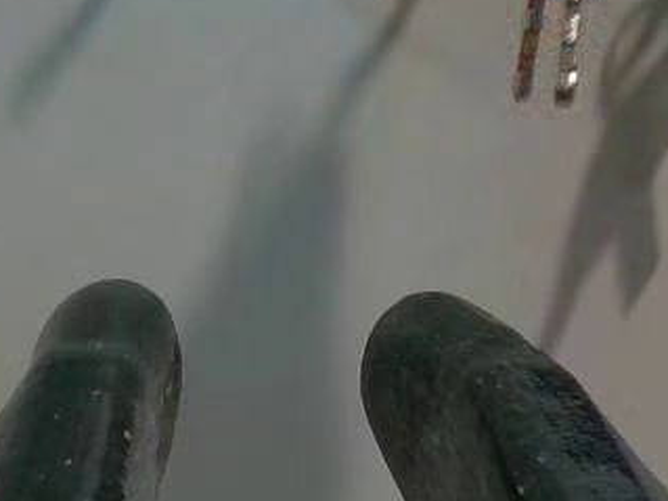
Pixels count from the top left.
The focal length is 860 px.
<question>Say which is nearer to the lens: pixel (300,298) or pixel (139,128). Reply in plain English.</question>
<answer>Of pixel (300,298) and pixel (139,128), the one in front from the camera's view is pixel (139,128).</answer>
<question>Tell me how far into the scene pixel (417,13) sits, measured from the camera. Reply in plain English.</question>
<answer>The camera is separated from pixel (417,13) by 17.3 centimeters.</answer>
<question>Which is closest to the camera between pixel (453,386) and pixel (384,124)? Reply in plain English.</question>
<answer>From the camera's viewpoint, the closer of pixel (453,386) and pixel (384,124) is pixel (453,386).</answer>
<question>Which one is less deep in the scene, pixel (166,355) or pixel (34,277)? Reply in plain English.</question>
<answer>Comparing pixel (166,355) with pixel (34,277), the nearer to the camera is pixel (166,355).</answer>
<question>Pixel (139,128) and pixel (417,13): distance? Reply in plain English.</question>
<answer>Straight-line distance, pixel (139,128) to pixel (417,13): 5.9 centimeters.</answer>
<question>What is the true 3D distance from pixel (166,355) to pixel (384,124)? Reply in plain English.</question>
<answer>The actual distance between pixel (166,355) and pixel (384,124) is close to 9.9 centimeters.</answer>
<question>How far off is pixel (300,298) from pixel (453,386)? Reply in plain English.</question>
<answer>distance from pixel (453,386) to pixel (300,298) is roughly 10.1 centimeters</answer>
